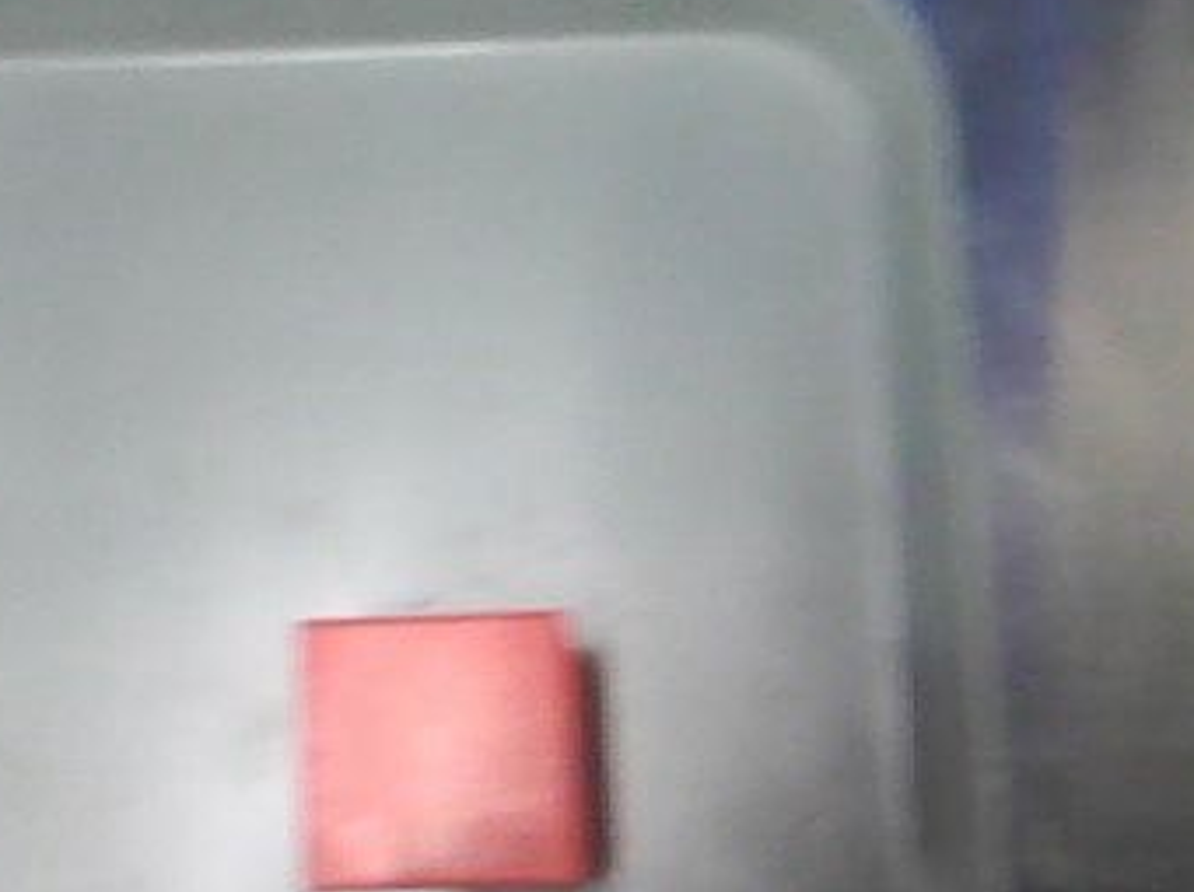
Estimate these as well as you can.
The width of the small matte bright red cube located at column 442, row 722 is 3.5 cm.
The distance from the camera to the small matte bright red cube located at column 442, row 722 is 21.5 cm.
